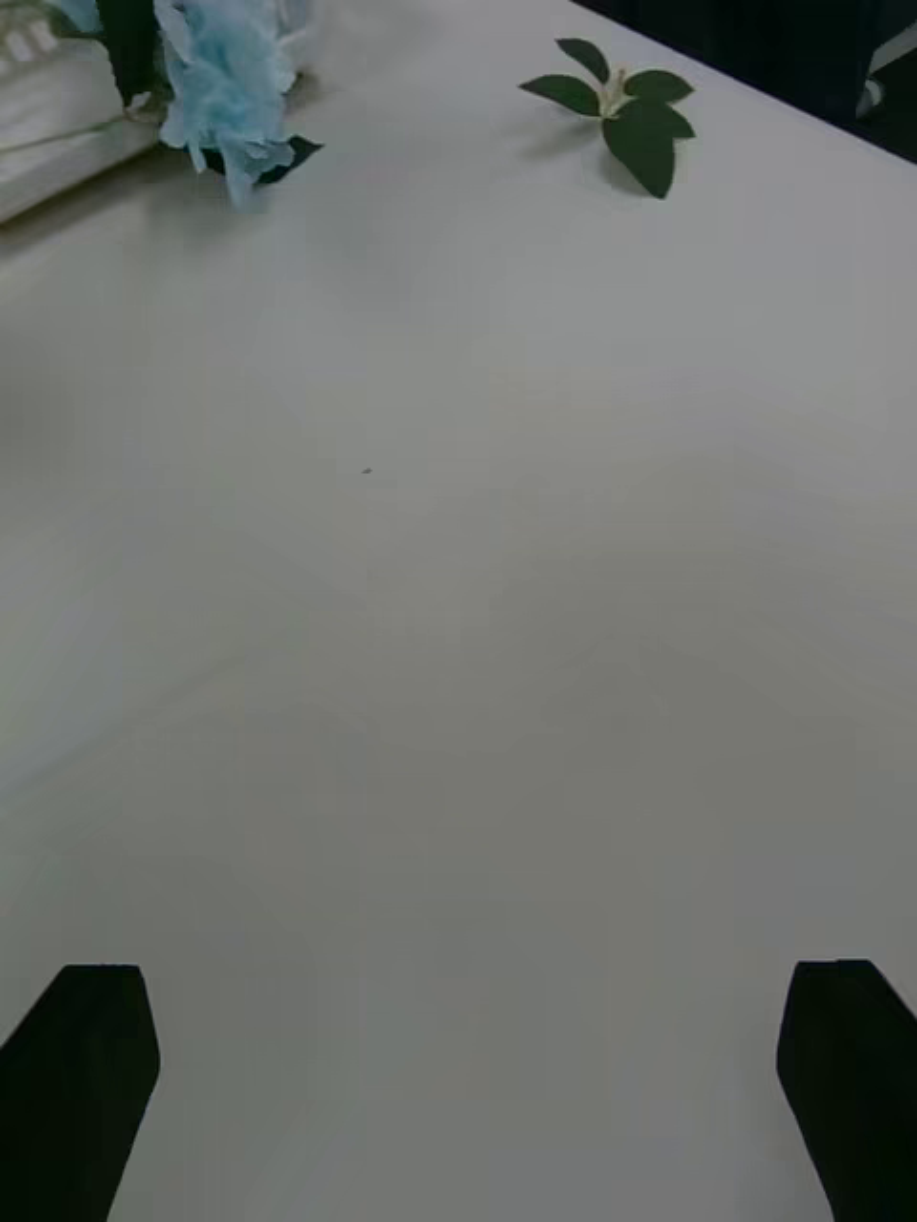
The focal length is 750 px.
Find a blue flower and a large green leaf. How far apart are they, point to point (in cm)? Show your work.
Blue flower: pixel (228, 79), depth ≈ 49.7 cm
Large green leaf: pixel (654, 86), depth ≈ 49.5 cm
Gap across the image ≈ 28.5 cm
Depth gap = 49.7 − 49.5 = 0.2 cm
Total distance = √(gap across the image² + depth gap²) = √(28.5² + 0.2²) = 28.5 cm
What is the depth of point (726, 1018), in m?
0.241
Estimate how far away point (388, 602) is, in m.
0.345
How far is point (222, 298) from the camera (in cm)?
48.6
